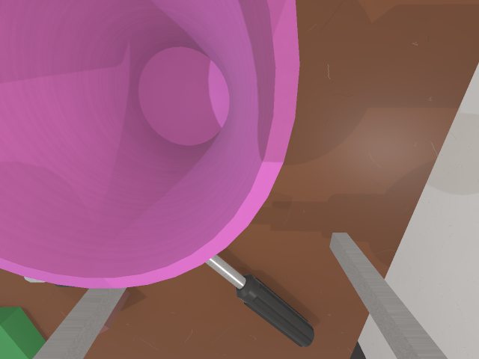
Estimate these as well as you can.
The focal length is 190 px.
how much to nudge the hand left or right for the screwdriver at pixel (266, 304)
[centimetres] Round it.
right by 2 centimetres

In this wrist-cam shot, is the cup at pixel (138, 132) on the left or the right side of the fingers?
left

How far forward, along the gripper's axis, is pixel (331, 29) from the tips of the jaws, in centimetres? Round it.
3 centimetres

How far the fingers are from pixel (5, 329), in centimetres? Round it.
21 centimetres

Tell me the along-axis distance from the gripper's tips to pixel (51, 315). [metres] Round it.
0.03 metres

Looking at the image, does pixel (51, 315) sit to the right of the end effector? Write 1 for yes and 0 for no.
0

